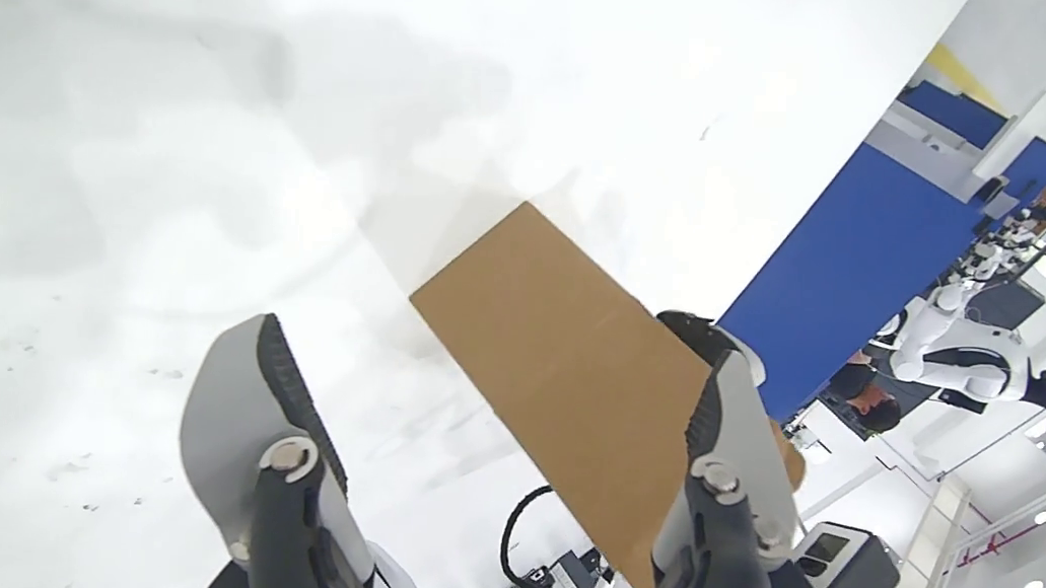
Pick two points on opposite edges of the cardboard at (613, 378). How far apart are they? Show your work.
True size ≈ 8.0 cm
Edges: (523, 447), (672, 334)
Size in the image = sqrt((672 - 523)^2 + (447 - 334)^2) = 187 px
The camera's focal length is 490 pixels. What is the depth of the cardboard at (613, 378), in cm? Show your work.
Distance from the camera = focal length * true size / size in the image = 490 * 8.0 / 187 = 21.0 cm
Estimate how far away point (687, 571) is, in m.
0.077
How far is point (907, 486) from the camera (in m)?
6.314
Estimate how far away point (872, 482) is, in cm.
644.3
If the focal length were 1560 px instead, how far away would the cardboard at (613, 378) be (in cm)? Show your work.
Distance from the camera = focal length * true size / size in the image = 1560 * 8.0 / 187 = 66.7 cm
